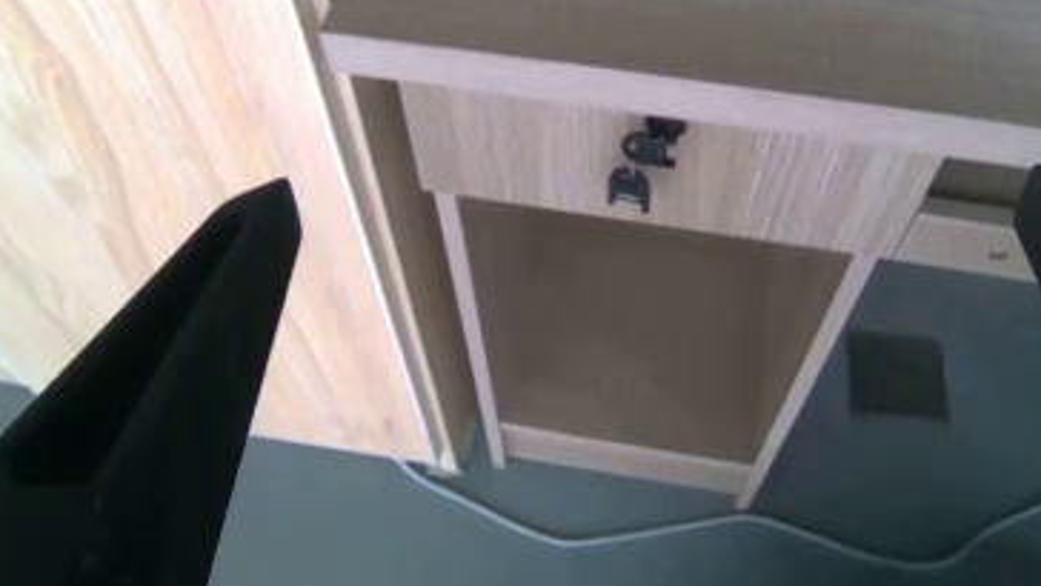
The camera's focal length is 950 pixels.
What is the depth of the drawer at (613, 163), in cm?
53.9
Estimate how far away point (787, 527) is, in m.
1.060
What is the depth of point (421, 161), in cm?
57.2
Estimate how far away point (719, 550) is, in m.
1.045
